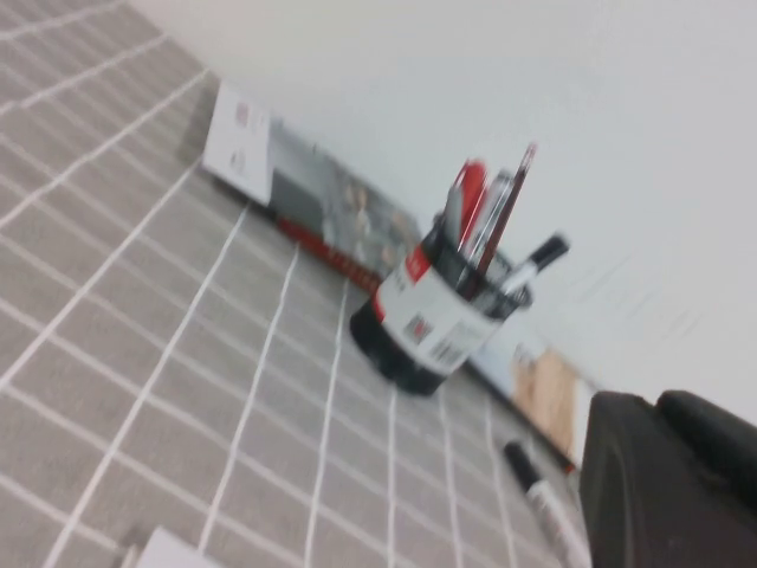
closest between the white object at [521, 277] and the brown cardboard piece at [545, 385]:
the white object
